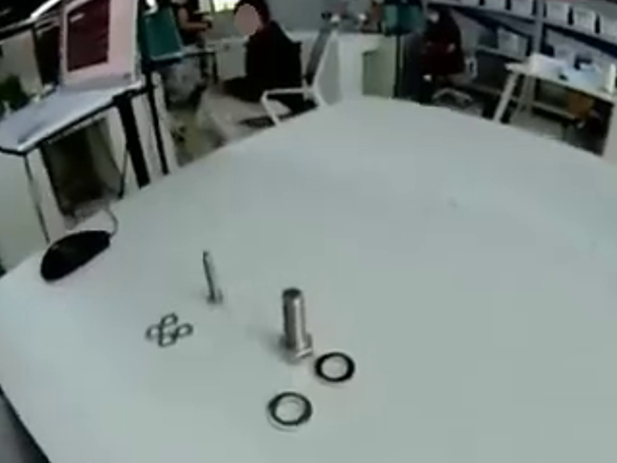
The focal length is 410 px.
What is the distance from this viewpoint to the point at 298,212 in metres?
0.59

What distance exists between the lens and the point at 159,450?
27.1 cm

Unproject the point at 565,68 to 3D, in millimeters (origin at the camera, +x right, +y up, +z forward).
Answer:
(1951, 1380, 2547)

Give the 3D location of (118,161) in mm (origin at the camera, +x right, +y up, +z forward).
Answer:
(-1101, 457, 2225)

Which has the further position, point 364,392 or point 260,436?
point 364,392

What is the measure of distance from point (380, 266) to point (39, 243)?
210.0 centimetres

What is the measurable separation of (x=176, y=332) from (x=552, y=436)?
365 mm

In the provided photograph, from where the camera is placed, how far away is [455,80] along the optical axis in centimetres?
453.4

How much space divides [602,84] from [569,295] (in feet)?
10.08

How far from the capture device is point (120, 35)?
0.66 m

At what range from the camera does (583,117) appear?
12.639ft

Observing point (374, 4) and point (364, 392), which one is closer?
point (364, 392)

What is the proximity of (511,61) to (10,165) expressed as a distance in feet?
18.01

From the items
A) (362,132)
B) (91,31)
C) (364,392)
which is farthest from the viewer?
(362,132)

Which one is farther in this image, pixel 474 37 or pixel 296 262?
pixel 474 37

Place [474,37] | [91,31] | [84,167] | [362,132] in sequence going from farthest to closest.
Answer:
1. [474,37]
2. [84,167]
3. [362,132]
4. [91,31]

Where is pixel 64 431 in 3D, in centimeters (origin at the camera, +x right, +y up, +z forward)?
(-21.7, -16.4, 28.1)

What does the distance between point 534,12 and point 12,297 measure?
5832 mm

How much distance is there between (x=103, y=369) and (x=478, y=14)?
19.493 ft

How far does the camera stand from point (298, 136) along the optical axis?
35.47 inches

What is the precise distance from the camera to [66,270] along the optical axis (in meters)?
0.49

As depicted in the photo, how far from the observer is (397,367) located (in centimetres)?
34.0

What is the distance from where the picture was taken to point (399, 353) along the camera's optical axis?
354mm
